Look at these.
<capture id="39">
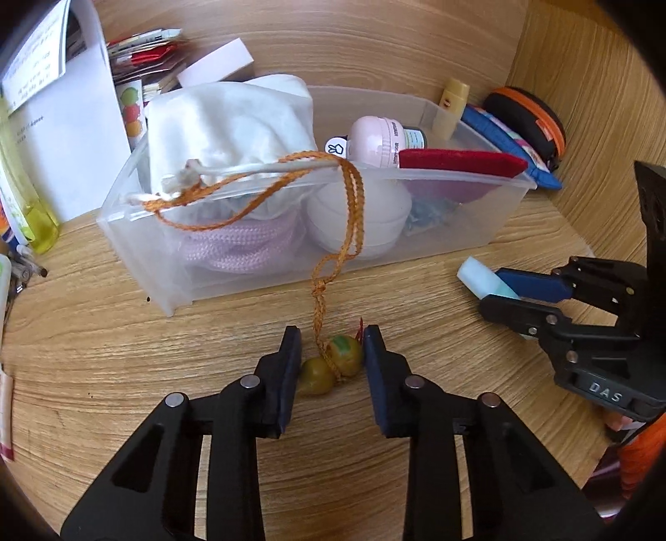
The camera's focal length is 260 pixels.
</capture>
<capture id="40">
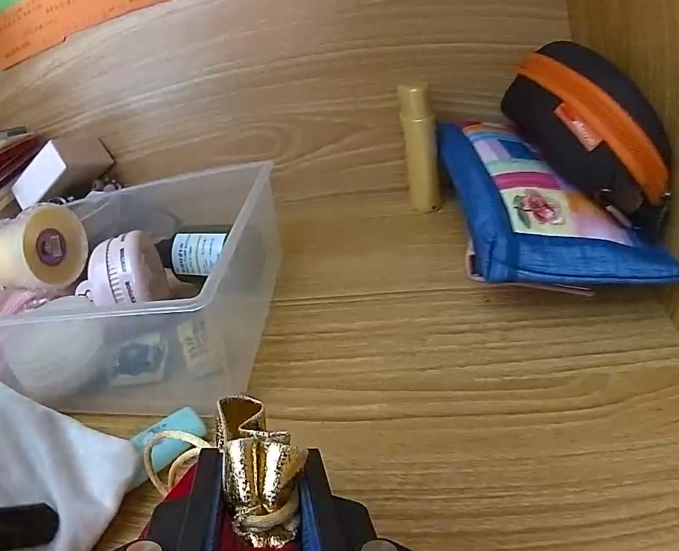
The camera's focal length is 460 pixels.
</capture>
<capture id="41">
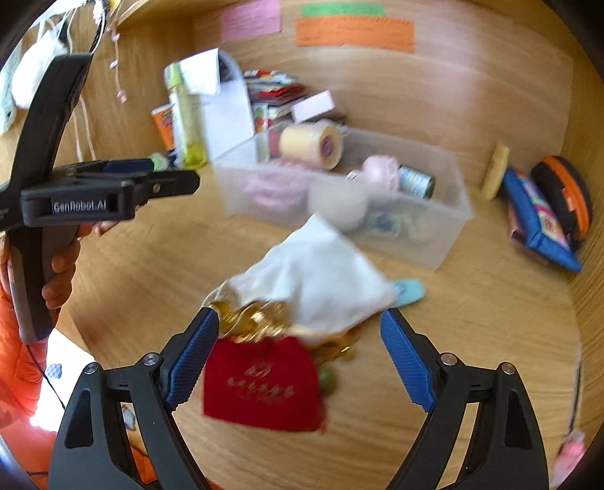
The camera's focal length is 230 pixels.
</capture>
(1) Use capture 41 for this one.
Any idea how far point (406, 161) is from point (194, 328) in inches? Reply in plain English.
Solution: ~12.5 inches
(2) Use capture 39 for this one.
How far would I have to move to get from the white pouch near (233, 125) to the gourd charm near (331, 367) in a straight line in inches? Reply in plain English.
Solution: 4.9 inches
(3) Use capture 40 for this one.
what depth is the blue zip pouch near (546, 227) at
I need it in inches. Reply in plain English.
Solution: Close to 8.7 inches.
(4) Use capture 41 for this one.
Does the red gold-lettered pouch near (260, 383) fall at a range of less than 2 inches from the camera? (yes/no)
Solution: No
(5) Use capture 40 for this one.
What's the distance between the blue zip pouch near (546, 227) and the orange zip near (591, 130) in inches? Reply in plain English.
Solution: approx 2.4 inches
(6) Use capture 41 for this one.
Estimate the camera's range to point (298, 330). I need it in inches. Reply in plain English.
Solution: Its depth is about 5.6 inches.
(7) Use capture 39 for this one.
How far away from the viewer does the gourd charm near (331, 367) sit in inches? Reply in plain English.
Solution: Looks like 4.5 inches.
